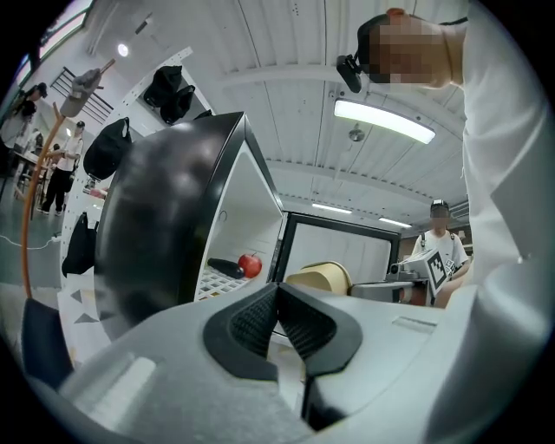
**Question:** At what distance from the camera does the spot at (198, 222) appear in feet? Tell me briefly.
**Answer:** The distance from the camera to the spot at (198, 222) is 0.3 feet.

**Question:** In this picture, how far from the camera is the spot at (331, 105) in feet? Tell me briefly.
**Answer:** From the viewpoint of this photo, the spot at (331, 105) is 4.3 feet away.

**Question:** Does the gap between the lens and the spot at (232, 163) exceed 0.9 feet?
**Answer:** Nope

